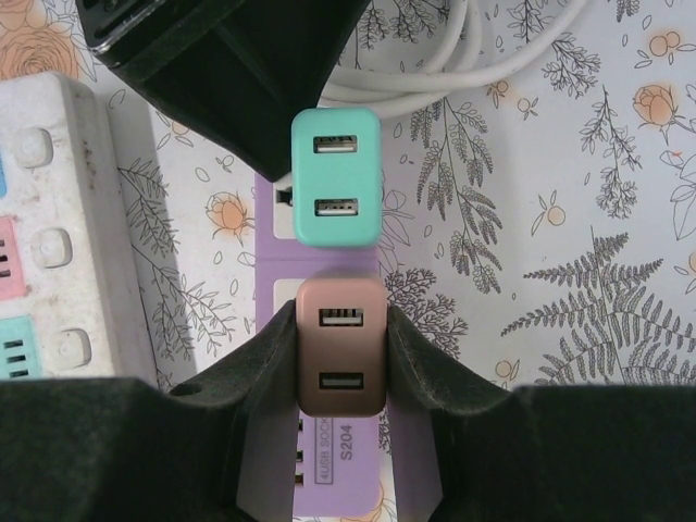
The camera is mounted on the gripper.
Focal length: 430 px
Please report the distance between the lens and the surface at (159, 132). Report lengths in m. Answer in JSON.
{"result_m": 0.202}
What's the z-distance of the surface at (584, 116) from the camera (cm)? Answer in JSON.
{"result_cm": 19.2}
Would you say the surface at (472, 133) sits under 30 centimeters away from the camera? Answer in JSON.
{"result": true}
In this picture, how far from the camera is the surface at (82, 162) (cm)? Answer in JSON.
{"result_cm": 17.5}
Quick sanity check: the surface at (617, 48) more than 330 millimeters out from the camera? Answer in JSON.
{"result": false}
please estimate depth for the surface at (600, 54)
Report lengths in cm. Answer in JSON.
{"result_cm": 19.1}
